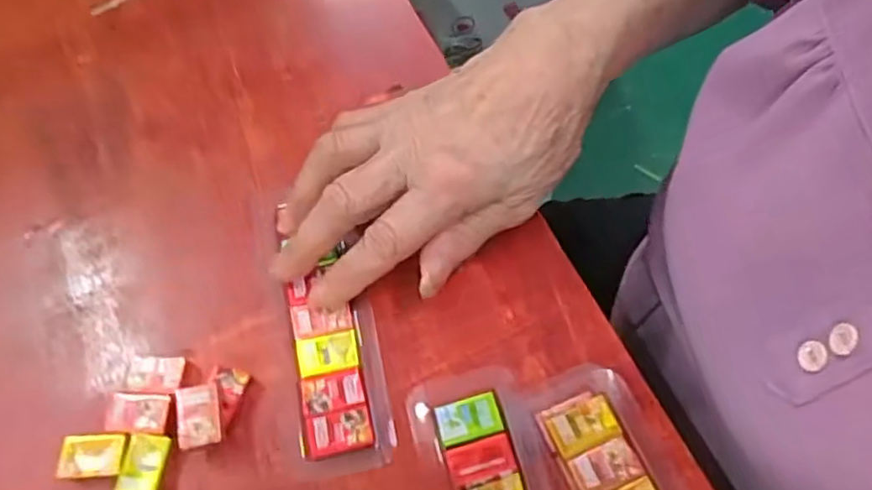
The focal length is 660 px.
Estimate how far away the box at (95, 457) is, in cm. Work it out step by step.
Endpoints: (59, 456), (124, 456)
Physical size ~ 2.7 cm
Size in the image = 124 - 59 = 65 px
Distance from the camera = focal length * physical size / size in the image = 660 * 2.7 / 65 = 27.4 cm
